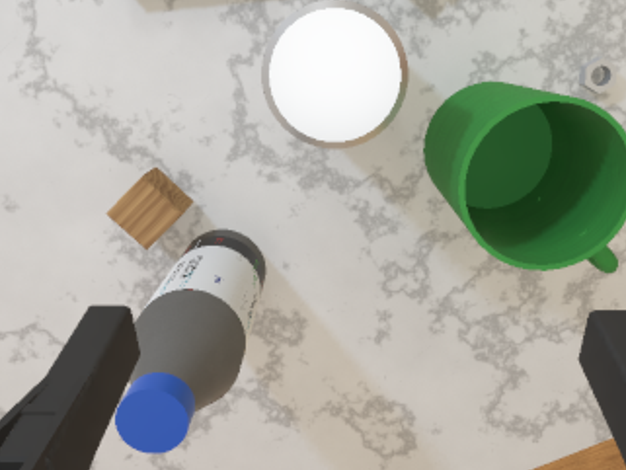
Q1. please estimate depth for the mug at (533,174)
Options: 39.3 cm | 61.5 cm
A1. 39.3 cm

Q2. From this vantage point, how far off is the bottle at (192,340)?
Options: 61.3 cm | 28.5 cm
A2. 28.5 cm

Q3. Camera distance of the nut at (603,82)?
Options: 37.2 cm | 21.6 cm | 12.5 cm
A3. 37.2 cm

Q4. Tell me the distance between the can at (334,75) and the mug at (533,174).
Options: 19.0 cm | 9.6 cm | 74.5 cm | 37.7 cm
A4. 19.0 cm

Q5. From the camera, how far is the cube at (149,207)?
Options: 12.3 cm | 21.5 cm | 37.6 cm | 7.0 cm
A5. 37.6 cm

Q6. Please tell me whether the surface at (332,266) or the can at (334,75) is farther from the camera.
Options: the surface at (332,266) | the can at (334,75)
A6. the surface at (332,266)

